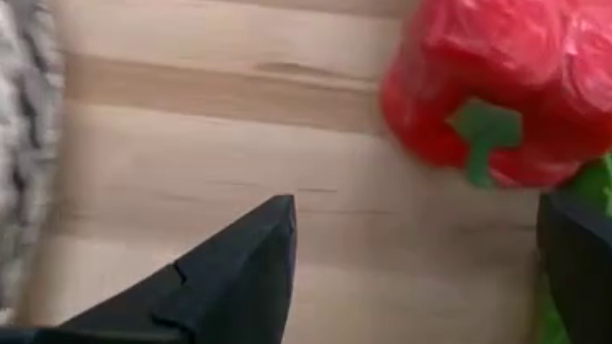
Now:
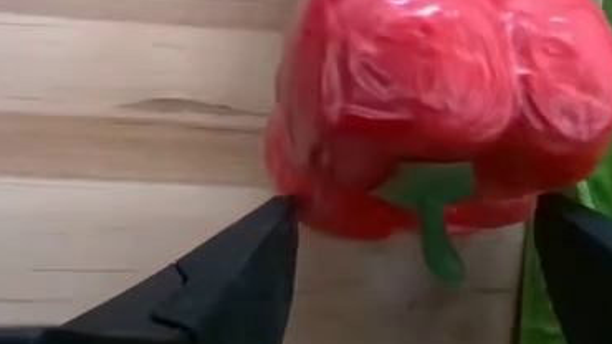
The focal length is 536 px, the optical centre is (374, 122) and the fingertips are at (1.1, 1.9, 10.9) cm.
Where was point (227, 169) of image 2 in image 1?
[328, 117]
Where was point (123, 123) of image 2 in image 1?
[255, 79]
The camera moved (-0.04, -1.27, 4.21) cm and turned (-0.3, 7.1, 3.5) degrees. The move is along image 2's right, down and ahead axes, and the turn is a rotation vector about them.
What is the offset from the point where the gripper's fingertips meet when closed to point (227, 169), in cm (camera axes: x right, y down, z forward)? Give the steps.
Same point in image 1: (328, 117)
Lens distortion: small
With the camera's turn undone = (328, 117) rotated by (0.3, -7.1, -3.5) degrees = (260, 119)
Parallax in y = 119 - 169 = -50 px
Pixels from centre = 119 - 122 = -3 px
Depth = (focal length * move down - pixels from centre * move ahead) / parallax = (536 * (-1.27) - (-3) * 4.21) / (-50) = (-680.72 - (-12.63)) / (-50) = -668.09 / (-50) = 13.4 cm
Right of the camera = (x - centre x) * depth / focal length = (227 - 374) * 13.4 / 536 = -3.7 cm
Down from the camera = (y - centre y) * depth / focal length = (169 - 122) * 13.4 / 536 = 1.2 cm
Offset = (right, down, depth) - fingertips = (-3.7, 1.2, 13.4) - (1.1, 1.9, 10.9) = (-4.8, -0.7, 2.5) cm
Would the fingertips close on that exact spot? no
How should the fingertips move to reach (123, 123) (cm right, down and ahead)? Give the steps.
Same point in image 1: (255, 79)
Lens distortion: small
With the camera's turn undone = (255, 79) rotated by (0.3, -7.1, -3.5) degrees = (180, 84)
Parallax in x = 180 - 123 = 57 px
Pixels from centre = 180 - 374 = -194 px
Depth = (focal length * move right - pixels from centre * move ahead) / parallax = (536 * (-0.04) - (-194) * 4.21) / 57 = (-21.44 - (-816.74)) / 57 = 795.3 / 57 = 14.0 cm
Right of the camera = (x - centre x) * depth / focal length = (123 - 374) * 14.0 / 536 = -6.6 cm
Down from the camera = (y - centre y) * depth / focal length = (123 - 122) * 14.0 / 536 = 0.0 cm
Offset = (right, down, depth) - fingertips = (-6.6, 0.0, 14.0) - (1.1, 1.9, 10.9) = (-7.7, -1.9, 3.1) cm
Would the fingertips close on that exact spot? no
